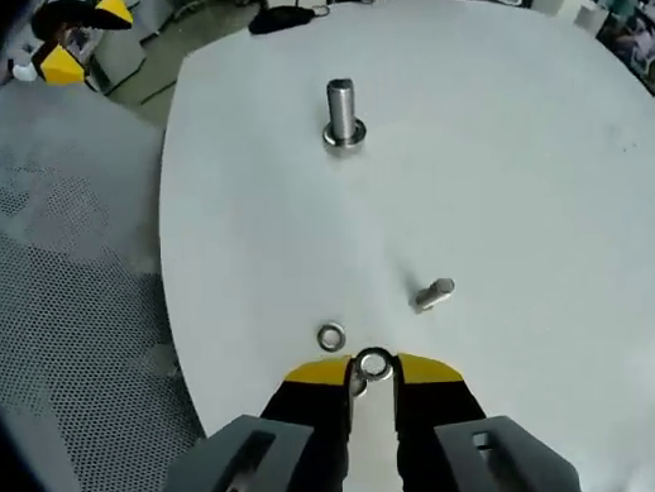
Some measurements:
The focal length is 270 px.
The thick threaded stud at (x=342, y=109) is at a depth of 6.8 in.
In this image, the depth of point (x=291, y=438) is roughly 2.1 in.
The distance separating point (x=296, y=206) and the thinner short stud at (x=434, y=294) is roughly 4.9 in.
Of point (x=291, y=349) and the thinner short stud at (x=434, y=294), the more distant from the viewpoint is point (x=291, y=349).
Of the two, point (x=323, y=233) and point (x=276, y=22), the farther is point (x=276, y=22).
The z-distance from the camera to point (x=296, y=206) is 8.1 in.
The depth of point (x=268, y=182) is 8.5 in.
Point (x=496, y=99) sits 8.7 in from the camera.
